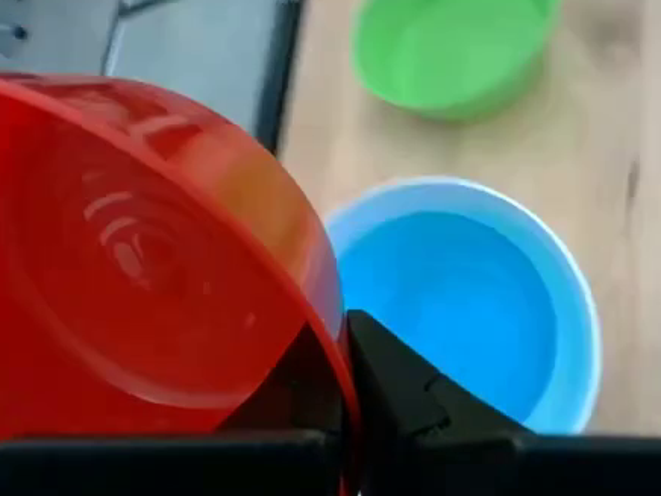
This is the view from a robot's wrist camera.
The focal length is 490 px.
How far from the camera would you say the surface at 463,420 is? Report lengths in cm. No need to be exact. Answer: Maybe 6 centimeters.
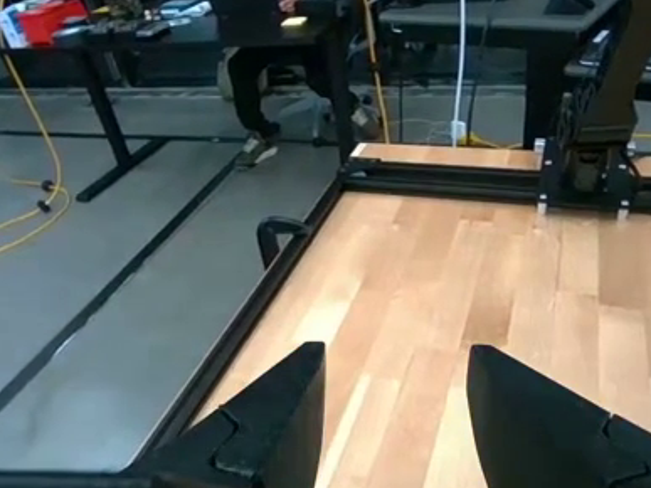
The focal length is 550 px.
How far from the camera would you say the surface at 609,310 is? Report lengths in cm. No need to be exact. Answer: Maybe 59 centimeters.
